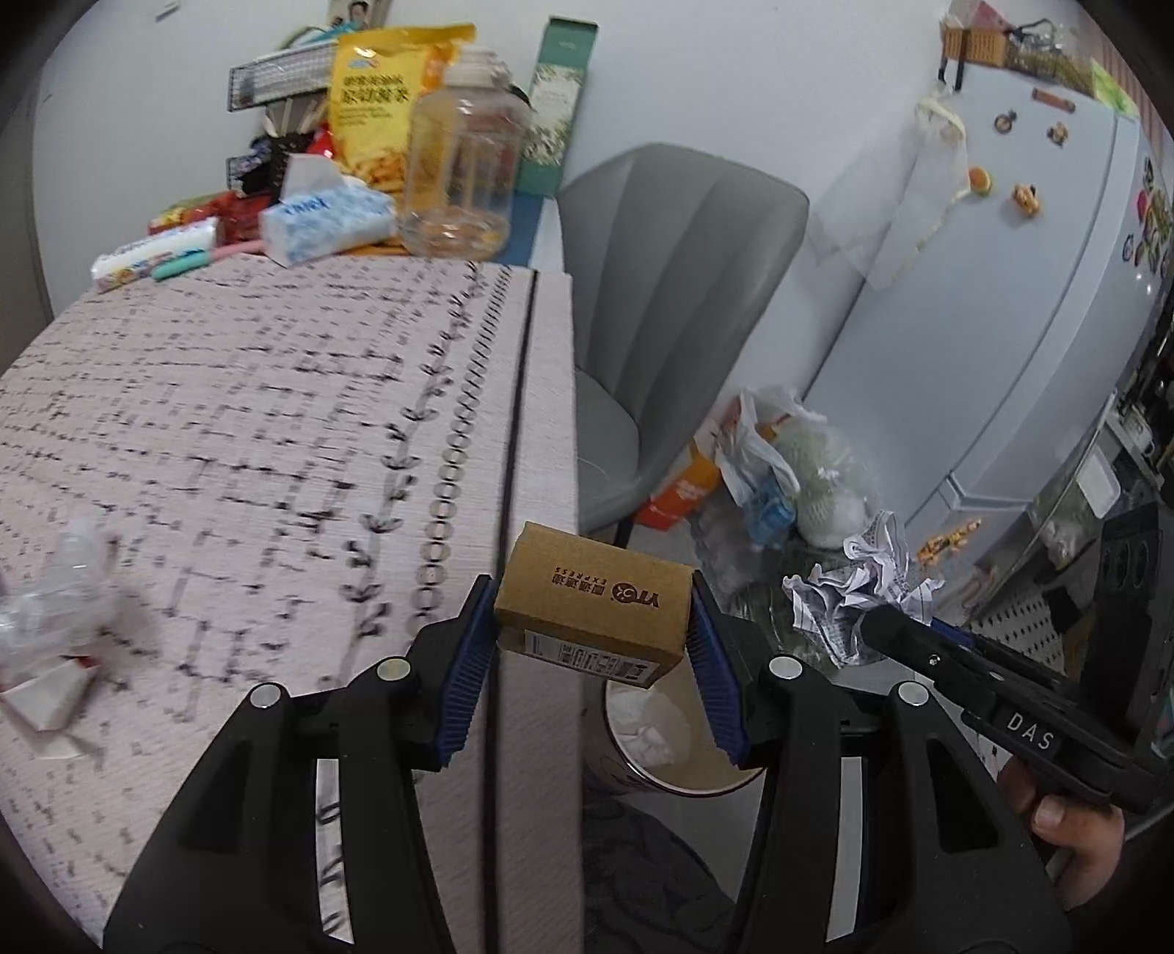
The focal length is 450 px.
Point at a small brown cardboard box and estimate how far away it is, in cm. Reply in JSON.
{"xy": [595, 599], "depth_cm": 10.4}
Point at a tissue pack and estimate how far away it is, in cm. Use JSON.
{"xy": [323, 221], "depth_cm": 34.7}
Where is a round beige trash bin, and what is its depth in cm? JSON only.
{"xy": [665, 742], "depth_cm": 61.1}
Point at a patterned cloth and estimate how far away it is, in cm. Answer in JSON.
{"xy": [294, 441], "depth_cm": 20.8}
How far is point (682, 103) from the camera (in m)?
0.624
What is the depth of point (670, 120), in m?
0.652
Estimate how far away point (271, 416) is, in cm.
21.6
